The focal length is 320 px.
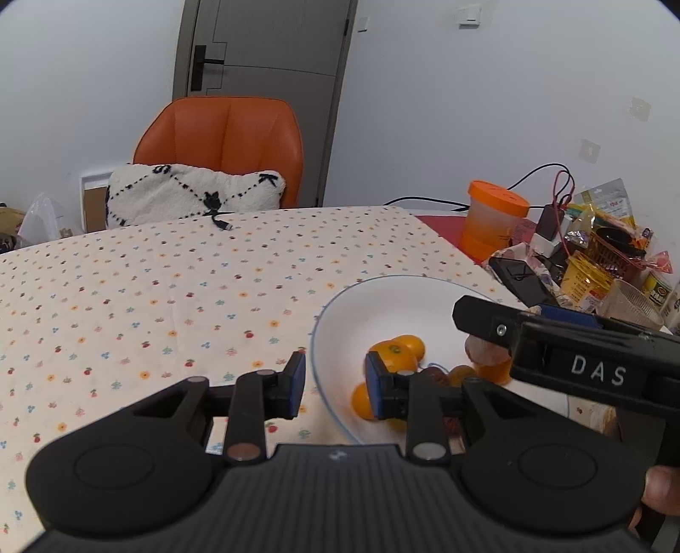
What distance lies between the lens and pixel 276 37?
1193mm

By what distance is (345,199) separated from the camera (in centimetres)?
165.9

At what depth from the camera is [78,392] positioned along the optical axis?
164mm

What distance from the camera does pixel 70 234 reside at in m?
1.10

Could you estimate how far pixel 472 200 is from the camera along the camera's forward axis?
1.429 ft

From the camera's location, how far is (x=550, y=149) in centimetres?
67.2

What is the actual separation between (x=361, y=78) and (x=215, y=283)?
4.864ft

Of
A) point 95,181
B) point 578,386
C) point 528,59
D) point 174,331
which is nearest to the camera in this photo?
point 578,386

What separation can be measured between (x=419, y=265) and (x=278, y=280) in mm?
184

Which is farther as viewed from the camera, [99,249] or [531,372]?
[99,249]

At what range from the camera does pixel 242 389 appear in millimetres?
90

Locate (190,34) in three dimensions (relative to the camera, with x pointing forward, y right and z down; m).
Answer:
(0.995, -0.682, -1.154)

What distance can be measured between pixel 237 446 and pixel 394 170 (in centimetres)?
135.1

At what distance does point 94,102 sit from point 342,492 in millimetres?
1701

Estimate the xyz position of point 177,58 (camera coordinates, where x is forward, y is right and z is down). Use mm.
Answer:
(1044, -739, -1041)

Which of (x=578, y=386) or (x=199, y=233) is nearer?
(x=578, y=386)

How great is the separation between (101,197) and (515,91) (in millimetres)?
1714

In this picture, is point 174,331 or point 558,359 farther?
point 174,331

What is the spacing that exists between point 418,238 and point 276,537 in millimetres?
466

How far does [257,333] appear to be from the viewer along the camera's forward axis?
255 mm

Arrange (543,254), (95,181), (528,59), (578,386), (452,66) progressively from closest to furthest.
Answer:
(578,386), (543,254), (528,59), (452,66), (95,181)

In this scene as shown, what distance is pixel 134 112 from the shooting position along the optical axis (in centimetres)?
110.3

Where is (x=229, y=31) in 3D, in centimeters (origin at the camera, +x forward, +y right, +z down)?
(107.5, -51.2, -119.8)
